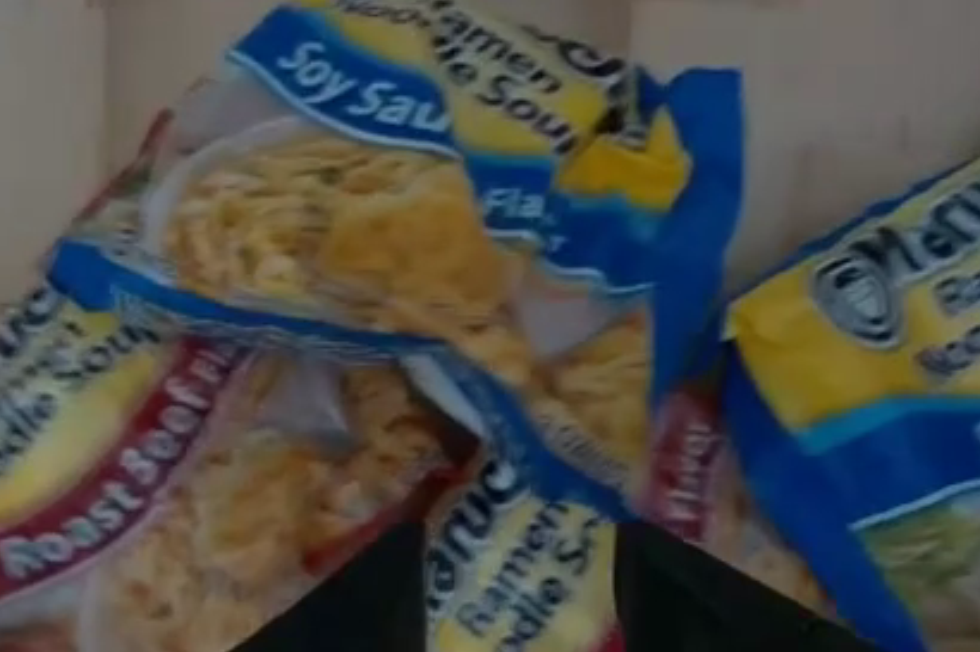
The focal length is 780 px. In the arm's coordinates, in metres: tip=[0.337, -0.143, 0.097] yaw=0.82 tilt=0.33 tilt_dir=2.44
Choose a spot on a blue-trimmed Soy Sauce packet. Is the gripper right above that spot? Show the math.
Blue-trimmed Soy Sauce packet: at (405, 204)
Where the gripper would land: (510, 501)
Gap right in the image ≈ -0.020 m
Gap up in the image ≈ 0.058 m
Image right, in the arm's axes = (cos(yaw), sin(yaw)) = (cos(0.82), sin(0.82)) = (0.682, 0.731)
Image up, in the arm's axes = (-sin(yaw), cos(yaw)) = (-0.731, 0.682)
Move = gap right × image right + gap up × image up = -0.020 × (0.682, 0.731) + 0.058 × (-0.731, 0.682) = (-0.056, 0.025) m
Goal = tip + move = (0.337, -0.143) + (-0.056, 0.025) = (0.281, -0.118) m
Length of the move = √((-0.056)² + 0.025²) = 0.061 m
Lined up (within 0.02 m)? 0.061 ≥ 0.02, so no
